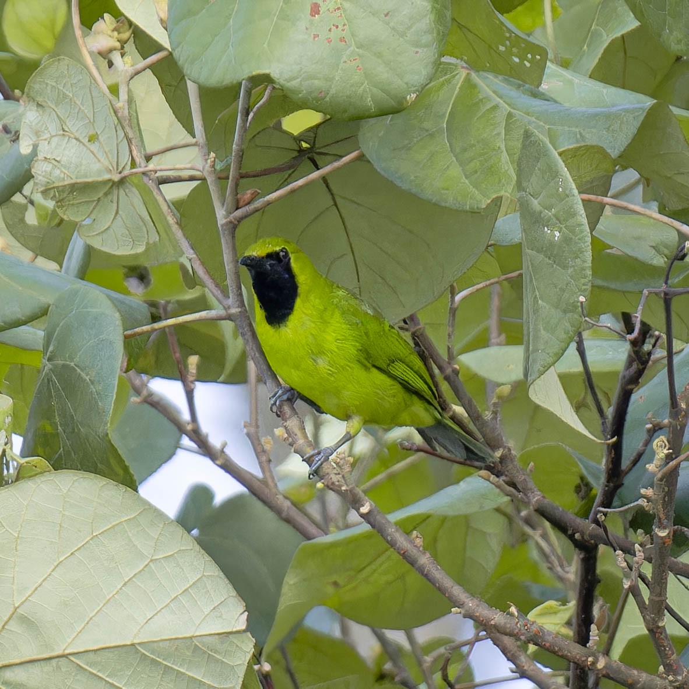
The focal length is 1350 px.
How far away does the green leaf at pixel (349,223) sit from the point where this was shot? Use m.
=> The green leaf at pixel (349,223) sits about 0.561m away.
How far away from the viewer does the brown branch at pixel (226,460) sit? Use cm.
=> It's 67.3cm away.
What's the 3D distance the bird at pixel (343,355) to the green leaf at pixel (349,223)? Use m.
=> It's about 0.143m.
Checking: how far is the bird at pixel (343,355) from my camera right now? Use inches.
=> The bird at pixel (343,355) sits about 27.3in away.
